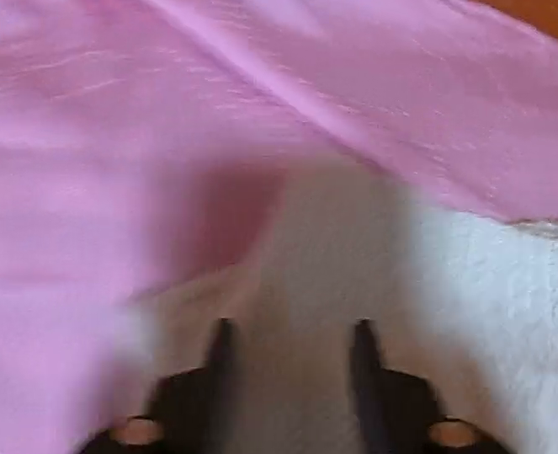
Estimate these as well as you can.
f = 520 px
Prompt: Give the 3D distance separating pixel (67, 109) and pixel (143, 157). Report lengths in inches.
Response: 1.8 inches

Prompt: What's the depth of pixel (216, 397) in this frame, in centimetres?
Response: 9.5 centimetres

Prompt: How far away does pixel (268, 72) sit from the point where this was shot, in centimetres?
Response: 25.2 centimetres

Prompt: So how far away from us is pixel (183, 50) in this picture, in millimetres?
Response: 254 millimetres

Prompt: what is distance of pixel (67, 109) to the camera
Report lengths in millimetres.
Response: 217 millimetres

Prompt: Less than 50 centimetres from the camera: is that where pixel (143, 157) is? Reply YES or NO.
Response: YES

